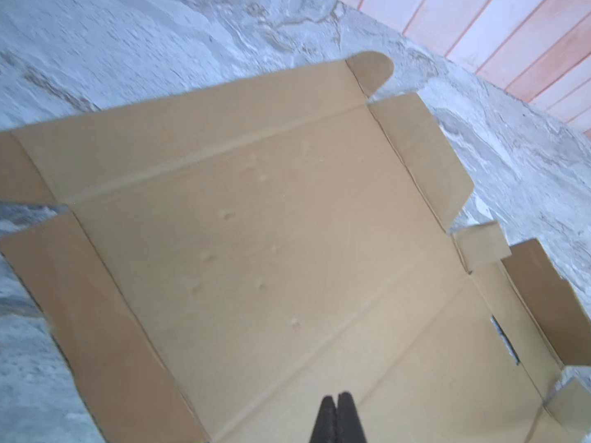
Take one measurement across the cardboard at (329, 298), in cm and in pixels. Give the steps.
True span ≈ 41.5 cm
Opposite edges: (65, 356), (543, 253)
Apparent span = √((543 − 65)² + (356 − 253)²) = 489 px
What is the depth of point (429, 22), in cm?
36.2
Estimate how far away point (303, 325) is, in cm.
21.2
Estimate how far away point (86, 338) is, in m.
0.157
